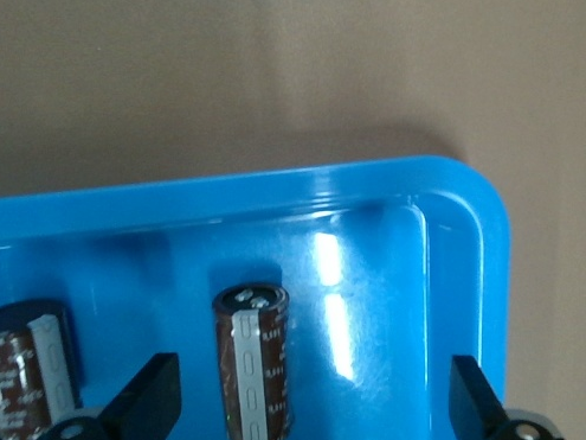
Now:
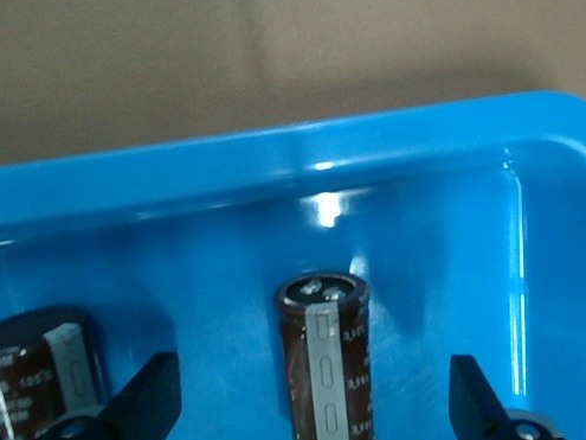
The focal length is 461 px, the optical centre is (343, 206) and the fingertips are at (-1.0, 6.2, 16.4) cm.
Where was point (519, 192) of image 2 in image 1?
[424, 226]
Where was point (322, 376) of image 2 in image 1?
[245, 366]
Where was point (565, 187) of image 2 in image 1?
[456, 229]
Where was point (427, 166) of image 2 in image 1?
[346, 204]
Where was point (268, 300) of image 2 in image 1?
[211, 302]
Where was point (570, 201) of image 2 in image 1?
[459, 240]
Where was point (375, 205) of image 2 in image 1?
[304, 231]
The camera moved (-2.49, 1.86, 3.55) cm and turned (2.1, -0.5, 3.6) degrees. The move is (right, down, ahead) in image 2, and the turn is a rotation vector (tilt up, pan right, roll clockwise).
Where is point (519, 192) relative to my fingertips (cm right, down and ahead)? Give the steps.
Same point in image 1: (424, 226)
Lens distortion: small
Corrected for the turn = (424, 226) rotated by (-2.1, 0.5, -3.6) degrees = (430, 238)
Disparity in x = 430 − 519 = -89 px
Pixels from centre = 430 − 343 = 87 px
Depth = (focal length × move right − pixels from centre × move ahead) ÷ disparity = (461 × (-2.49) − 87 × 3.55) ÷ (-89) = (-1147.89 − 308.85) ÷ (-89) = -1456.74 ÷ (-89) = 16.4 cm
Right of the camera = (x − centre x) × depth ÷ focal length = (519 − 343) × 16.4 ÷ 461 = 6.3 cm
Down from the camera = (y − centre y) × depth ÷ focal length = (192 − 206) × 16.4 ÷ 461 = -0.5 cm
From the fingertips = (right, down, depth) − fingertips = (6.3, -0.5, 16.4) − (-1.0, 6.2, 16.4) = (7.3, -6.7, 0.0) cm
Would closing now pinch that exact spot? no
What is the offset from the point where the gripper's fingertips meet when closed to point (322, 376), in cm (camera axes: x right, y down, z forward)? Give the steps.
Same point in image 1: (245, 366)
Lens distortion: small
Corrected for the turn = (245, 366) rotated by (-2.1, 0.5, -3.6) degrees = (259, 391)
Disparity in x = 259 − 322 = -63 px
Pixels from centre = 259 − 343 = -84 px
Depth = (focal length × move right − pixels from centre × move ahead) ÷ disparity = (461 × (-2.49) − (-84) × 3.55) ÷ (-63) = (-1147.89 − (-298.2)) ÷ (-63) = -849.69 ÷ (-63) = 13.5 cm
Right of the camera = (x − centre x) × depth ÷ focal length = (322 − 343) × 13.5 ÷ 461 = -0.6 cm
Down from the camera = (y − centre y) × depth ÷ focal length = (376 − 206) × 13.5 ÷ 461 = 5.0 cm
From the fingertips = (right, down, depth) − fingertips = (-0.6, 5.0, 13.5) − (-1.0, 6.2, 16.4) = (0.4, -1.2, -2.9) cm
Would closing now pinch that exact spot? maybe
